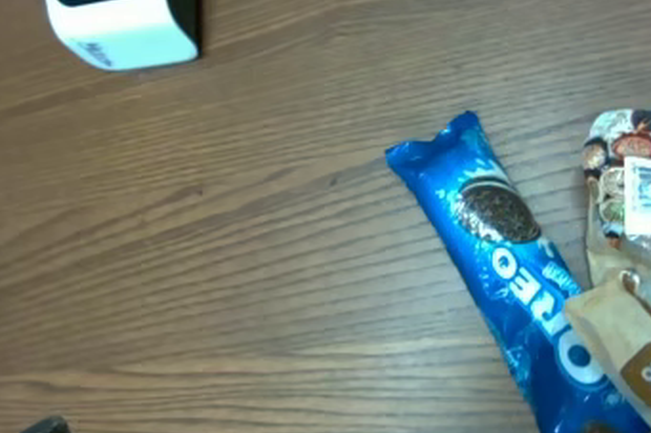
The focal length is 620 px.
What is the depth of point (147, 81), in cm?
45.5
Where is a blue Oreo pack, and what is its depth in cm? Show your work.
Position in the image: (508, 260)
Endpoints: (481, 310), (563, 265)
Size in the image = √((563 - 481)² + (310 - 265)²) = 94 px
Real size ≈ 5.0 cm
Depth = focal length × real size / size in the image = 620 × 5.0 / 94 = 33.0 cm
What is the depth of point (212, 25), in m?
0.44
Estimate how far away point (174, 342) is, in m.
0.43
